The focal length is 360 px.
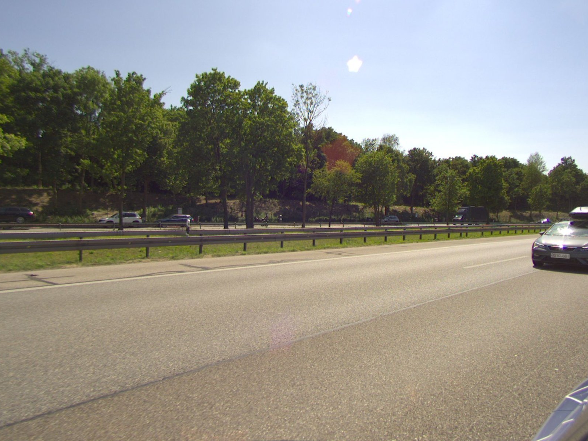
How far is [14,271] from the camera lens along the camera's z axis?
30.0 ft

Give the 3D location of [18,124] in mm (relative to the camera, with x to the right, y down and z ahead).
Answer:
(-29409, -9913, 38026)

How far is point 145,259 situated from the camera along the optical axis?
11509 mm

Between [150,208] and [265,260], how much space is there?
155 ft

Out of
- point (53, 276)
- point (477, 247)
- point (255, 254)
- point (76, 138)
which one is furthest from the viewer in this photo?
point (76, 138)

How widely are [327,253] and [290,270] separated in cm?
498

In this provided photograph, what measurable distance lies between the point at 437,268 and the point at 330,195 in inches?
824

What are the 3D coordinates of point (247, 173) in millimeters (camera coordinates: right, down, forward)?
(-3790, -3668, 29371)

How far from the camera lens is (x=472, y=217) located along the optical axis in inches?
2998

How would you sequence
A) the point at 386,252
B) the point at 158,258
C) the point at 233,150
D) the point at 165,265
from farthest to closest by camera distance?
the point at 233,150 → the point at 386,252 → the point at 158,258 → the point at 165,265

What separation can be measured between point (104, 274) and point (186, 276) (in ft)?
6.74

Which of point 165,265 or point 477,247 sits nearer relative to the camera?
point 165,265

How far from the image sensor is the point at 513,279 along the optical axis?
889 centimetres

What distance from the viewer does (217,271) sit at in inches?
378

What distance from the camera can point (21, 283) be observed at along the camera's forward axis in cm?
764

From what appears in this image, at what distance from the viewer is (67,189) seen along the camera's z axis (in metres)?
53.1

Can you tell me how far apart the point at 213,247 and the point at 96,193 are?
47297 mm

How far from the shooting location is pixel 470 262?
480 inches

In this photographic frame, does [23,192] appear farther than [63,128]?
Yes

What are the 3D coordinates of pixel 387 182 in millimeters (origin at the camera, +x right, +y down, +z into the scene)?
(9975, -3961, 39269)

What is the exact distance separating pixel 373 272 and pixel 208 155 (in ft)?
68.2

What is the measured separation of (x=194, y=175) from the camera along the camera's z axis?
27.9 meters

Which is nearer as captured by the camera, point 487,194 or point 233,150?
point 233,150
